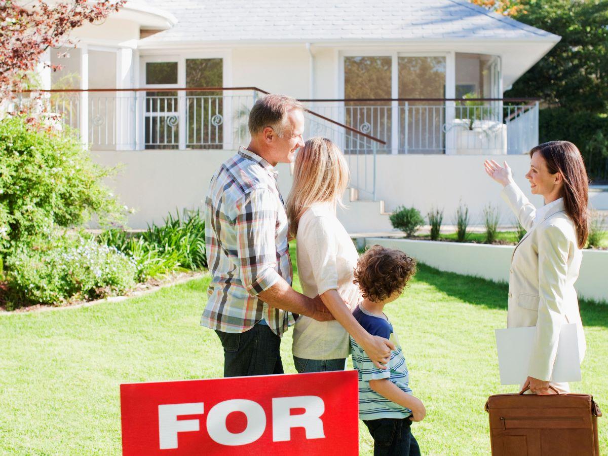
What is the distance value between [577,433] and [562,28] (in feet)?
95.3

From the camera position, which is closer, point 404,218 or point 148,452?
point 148,452

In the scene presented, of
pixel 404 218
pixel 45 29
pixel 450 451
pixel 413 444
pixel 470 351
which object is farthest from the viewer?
pixel 404 218

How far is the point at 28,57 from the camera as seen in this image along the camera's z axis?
23.8 ft

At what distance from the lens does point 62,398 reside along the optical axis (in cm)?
463

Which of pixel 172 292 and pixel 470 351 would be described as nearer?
pixel 470 351

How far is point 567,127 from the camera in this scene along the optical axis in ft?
84.9

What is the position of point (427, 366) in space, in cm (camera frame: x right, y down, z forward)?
(102, 113, 546)

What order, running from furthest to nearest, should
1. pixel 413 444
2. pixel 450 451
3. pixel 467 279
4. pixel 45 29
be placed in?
pixel 467 279 > pixel 45 29 > pixel 450 451 > pixel 413 444

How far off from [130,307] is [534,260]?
17.4 feet

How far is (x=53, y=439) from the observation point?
3.96 m

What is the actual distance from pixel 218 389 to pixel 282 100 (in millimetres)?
1134

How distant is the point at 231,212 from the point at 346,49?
13.5 metres

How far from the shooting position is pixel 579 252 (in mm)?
2906

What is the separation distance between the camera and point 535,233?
283 cm

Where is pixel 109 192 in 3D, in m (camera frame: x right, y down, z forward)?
(-2.72, -0.50, 9.30)

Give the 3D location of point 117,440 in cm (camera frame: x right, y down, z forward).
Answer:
(-111, 126, 396)

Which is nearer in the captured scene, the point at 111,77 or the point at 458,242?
the point at 458,242

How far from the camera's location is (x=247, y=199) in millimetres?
2529

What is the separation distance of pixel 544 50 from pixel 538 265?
46.3ft

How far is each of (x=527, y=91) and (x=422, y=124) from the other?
49.8 ft

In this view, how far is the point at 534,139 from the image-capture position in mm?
14297

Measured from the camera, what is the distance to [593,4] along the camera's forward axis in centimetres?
2834
